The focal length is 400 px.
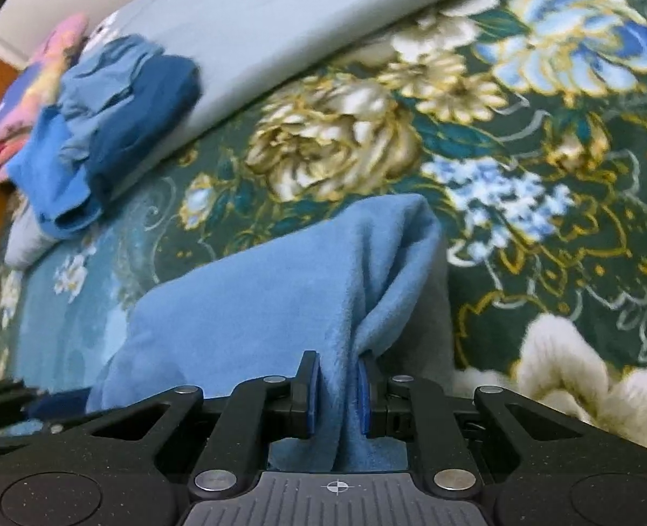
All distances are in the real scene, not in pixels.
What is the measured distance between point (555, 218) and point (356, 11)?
342 millimetres

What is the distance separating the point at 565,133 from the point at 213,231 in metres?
0.390

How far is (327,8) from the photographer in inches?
17.43

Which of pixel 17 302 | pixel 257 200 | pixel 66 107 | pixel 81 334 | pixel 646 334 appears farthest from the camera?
pixel 17 302

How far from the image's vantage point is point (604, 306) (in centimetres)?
22.8

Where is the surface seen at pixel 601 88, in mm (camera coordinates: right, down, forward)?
(247, -158, 273)

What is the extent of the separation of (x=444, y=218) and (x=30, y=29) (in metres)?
2.304

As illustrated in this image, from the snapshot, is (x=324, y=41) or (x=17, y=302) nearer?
(x=324, y=41)

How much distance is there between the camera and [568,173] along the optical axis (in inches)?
10.73

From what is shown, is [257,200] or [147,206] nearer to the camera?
[257,200]

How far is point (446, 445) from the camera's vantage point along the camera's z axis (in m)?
0.066

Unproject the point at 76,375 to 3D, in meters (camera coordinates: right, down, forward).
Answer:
(-0.409, 0.183, 0.558)

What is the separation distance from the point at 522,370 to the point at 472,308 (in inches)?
2.37

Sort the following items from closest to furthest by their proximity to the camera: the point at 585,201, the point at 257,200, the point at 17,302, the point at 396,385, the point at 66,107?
the point at 396,385 < the point at 585,201 < the point at 257,200 < the point at 66,107 < the point at 17,302

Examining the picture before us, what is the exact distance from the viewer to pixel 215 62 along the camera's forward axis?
53.7 cm

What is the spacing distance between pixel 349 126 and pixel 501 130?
16.4cm

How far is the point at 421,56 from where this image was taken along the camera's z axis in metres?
0.400

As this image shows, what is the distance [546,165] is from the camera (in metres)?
0.285

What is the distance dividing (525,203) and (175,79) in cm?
51.2

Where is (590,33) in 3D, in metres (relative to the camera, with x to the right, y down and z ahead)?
(0.268, -0.236, 0.294)

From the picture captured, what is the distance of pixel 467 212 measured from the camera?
1.022 ft

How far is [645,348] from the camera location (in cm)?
20.1

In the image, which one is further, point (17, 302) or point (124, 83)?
point (17, 302)
